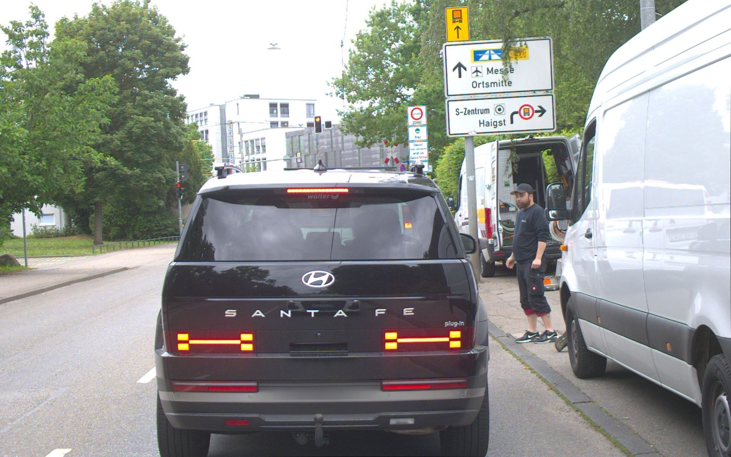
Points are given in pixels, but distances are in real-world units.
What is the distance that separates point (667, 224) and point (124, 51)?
177 ft

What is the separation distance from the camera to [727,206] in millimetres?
6355

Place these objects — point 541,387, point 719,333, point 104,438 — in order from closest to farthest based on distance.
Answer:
point 719,333
point 104,438
point 541,387

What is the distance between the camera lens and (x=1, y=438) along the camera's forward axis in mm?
8581

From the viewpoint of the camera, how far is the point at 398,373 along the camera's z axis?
6.65 m

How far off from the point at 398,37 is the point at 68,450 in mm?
59131

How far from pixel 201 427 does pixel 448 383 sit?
129 cm

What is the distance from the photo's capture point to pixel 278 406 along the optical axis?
6.36 m

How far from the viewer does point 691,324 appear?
714 centimetres

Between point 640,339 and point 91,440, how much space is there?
3.64 meters

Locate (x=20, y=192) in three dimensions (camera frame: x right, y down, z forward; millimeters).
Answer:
(-9587, -859, 36520)

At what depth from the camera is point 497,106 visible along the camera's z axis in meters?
24.0

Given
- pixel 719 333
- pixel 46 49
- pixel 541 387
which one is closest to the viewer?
pixel 719 333

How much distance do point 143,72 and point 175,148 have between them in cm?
421

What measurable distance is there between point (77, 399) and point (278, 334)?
13.6 feet

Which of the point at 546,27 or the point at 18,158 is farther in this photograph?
the point at 18,158

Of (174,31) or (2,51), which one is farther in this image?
(174,31)

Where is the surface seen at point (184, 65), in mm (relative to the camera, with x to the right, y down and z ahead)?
(-8381, -7350, 61088)

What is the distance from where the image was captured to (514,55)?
78.5 ft

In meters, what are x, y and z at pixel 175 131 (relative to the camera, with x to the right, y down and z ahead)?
(-8.70, -4.25, 60.47)

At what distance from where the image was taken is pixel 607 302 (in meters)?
9.51

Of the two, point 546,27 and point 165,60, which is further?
point 165,60

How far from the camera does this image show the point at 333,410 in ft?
21.9
